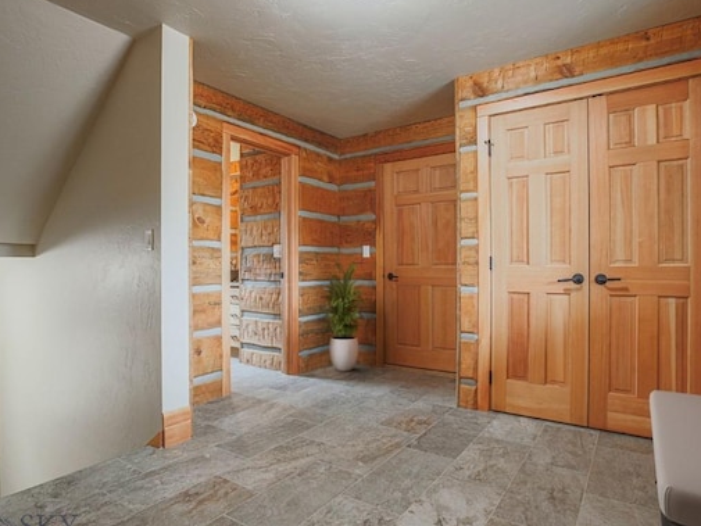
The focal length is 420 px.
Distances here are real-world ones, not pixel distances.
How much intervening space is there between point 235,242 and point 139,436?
372cm

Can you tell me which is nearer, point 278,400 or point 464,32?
point 464,32

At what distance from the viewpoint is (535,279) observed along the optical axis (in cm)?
274

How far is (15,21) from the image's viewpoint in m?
2.10

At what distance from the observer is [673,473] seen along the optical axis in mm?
1077

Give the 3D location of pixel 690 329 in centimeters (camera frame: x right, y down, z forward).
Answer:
(188, 37, 232)

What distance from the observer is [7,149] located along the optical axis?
2.57 m

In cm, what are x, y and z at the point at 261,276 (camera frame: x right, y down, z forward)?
(-90, 14, 431)

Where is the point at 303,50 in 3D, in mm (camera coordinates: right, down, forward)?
(-291, -1311, 2627)

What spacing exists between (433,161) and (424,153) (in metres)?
0.13

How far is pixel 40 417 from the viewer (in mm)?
3270

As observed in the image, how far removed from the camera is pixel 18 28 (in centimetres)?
213

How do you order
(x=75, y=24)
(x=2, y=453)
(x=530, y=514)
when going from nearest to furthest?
1. (x=530, y=514)
2. (x=75, y=24)
3. (x=2, y=453)

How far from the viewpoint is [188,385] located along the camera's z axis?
2.44 metres

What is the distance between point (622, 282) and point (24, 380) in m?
4.43

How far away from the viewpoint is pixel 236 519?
1.67m

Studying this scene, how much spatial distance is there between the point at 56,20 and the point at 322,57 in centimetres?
143

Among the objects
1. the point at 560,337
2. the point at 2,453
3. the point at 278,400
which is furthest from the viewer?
the point at 2,453

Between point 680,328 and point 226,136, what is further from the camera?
point 226,136

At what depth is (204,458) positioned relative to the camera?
7.25 ft

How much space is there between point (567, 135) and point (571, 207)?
1.50 ft

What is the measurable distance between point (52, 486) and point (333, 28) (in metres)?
2.69

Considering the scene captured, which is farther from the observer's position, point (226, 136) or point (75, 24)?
point (226, 136)
